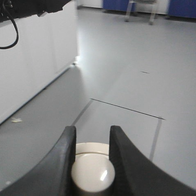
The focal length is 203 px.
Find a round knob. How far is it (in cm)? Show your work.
Position in the image: (92, 173)
Opposite edges: (72, 169), (114, 169)
Size in pixels = 114 - 72 = 42 px
Real size: about 1.6 cm
Distance = focal length * real size / size in pixels = 203 * 1.6 / 42 = 7.7 cm
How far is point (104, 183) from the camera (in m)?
0.068
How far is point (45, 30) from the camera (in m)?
1.607
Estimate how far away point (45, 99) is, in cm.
179.5
